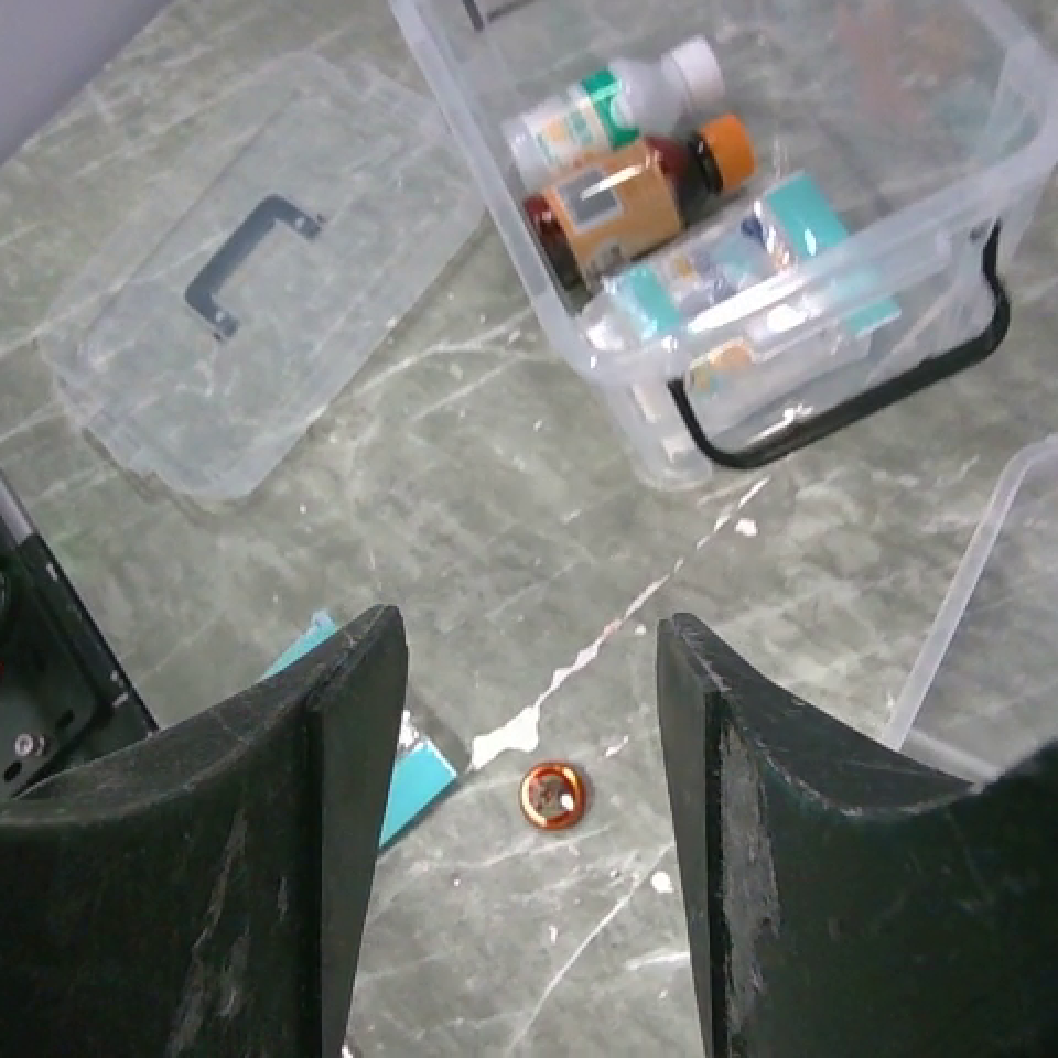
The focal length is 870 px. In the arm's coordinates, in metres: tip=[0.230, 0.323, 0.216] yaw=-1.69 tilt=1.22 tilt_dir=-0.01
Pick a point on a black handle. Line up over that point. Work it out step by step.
Black handle: at (975, 351)
Where the gripper would land: (704, 726)
Offset right in the image ≈ 0.102 m
Offset up in the image ≈ 0.109 m
Image right, in the arm's axes = (cos(yaw), sin(yaw)) = (cos(-1.69), sin(-1.69)) = (-0.119, -0.993)
Image up, in the arm's axes = (-sin(yaw), cos(yaw)) = (0.993, -0.119)
Move = offset right * image right + offset up * image up = 0.102 * (-0.119, -0.993) + 0.109 * (0.993, -0.119) = (0.096, -0.114) m
Target = tip + move = (0.230, 0.323) + (0.096, -0.114) = (0.326, 0.209) m
Length of the move = sqrt(0.096^2 + (-0.114)^2) = 0.149 m
Lined up already (within 0.02 m)? 0.149 >= 0.02, so no
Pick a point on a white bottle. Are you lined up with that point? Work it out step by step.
White bottle: at (627, 100)
Where the gripper would land: (704, 726)
Offset right in the image ≈ -0.016 m
Offset up in the image ≈ 0.265 m
Image right, in the arm's axes = (cos(yaw), sin(yaw)) = (cos(-1.69), sin(-1.69)) = (-0.119, -0.993)
Image up, in the arm's axes = (-sin(yaw), cos(yaw)) = (0.993, -0.119)
Move = offset right * image right + offset up * image up = -0.016 * (-0.119, -0.993) + 0.265 * (0.993, -0.119) = (0.265, -0.016) m
Target = tip + move = (0.230, 0.323) + (0.265, -0.016) = (0.495, 0.307) m
Length of the move = sqrt(0.265^2 + (-0.016)^2) = 0.265 m
Lined up (within 0.02 m)? 0.265 >= 0.02, so no
